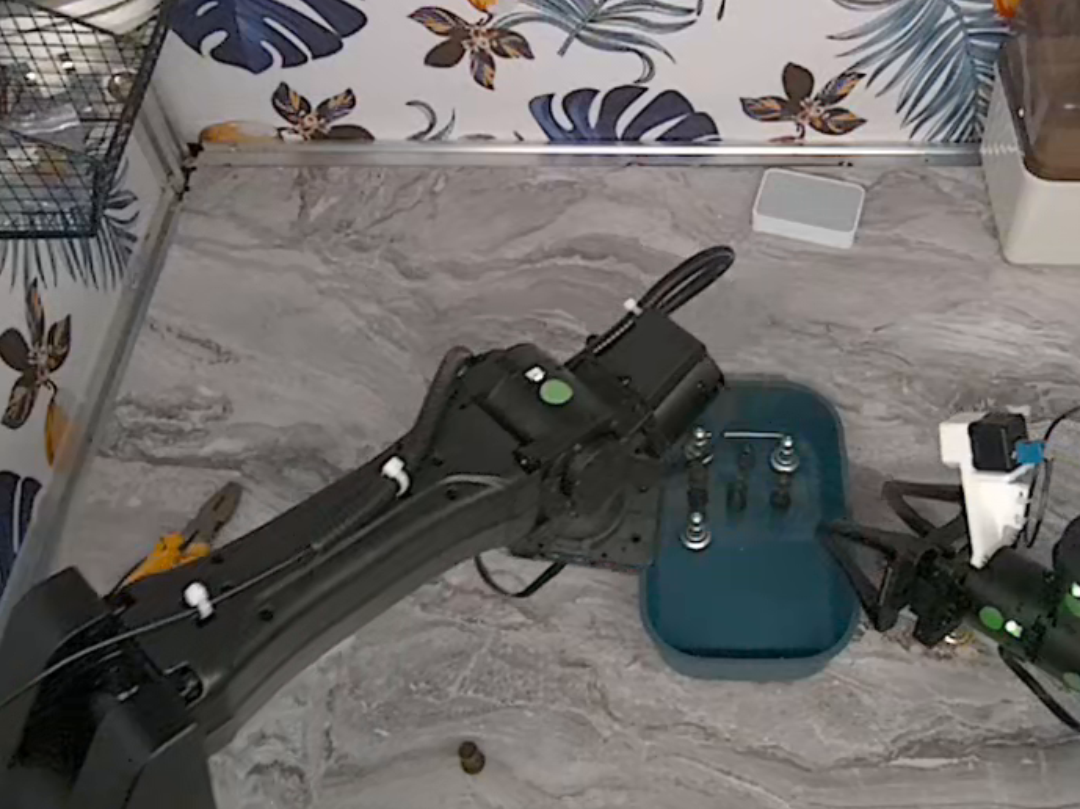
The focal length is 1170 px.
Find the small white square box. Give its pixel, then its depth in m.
(814, 207), 1.174 m
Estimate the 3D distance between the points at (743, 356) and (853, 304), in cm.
12.2
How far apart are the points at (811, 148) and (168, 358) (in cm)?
68.6
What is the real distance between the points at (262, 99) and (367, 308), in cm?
27.3
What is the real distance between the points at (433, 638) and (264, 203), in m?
0.524
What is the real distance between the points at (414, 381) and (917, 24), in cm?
59.7
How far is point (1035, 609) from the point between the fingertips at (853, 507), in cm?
14.8
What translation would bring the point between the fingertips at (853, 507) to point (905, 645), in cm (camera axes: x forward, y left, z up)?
9.5, -5.5, -12.6
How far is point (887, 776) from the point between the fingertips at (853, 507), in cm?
20.7
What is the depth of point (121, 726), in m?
0.417
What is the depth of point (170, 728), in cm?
41.6
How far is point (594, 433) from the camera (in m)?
0.559
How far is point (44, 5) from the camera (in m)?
0.801
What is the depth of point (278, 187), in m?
1.218
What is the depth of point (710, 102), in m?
1.242
